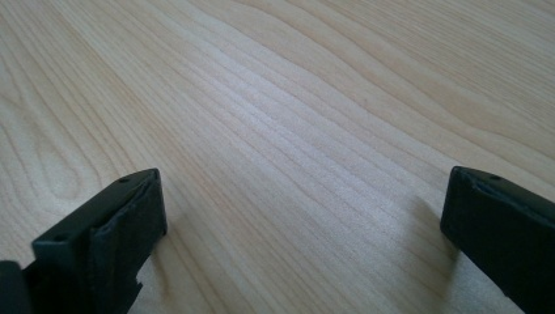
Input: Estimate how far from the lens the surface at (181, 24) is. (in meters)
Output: 0.141 m
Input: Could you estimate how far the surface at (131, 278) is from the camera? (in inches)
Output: 2.6 in
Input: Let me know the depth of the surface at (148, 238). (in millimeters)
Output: 73 mm
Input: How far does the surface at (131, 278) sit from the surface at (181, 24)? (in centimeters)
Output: 12.1 cm
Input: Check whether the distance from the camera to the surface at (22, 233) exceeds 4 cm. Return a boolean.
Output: true
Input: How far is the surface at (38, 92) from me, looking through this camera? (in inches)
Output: 4.8 in
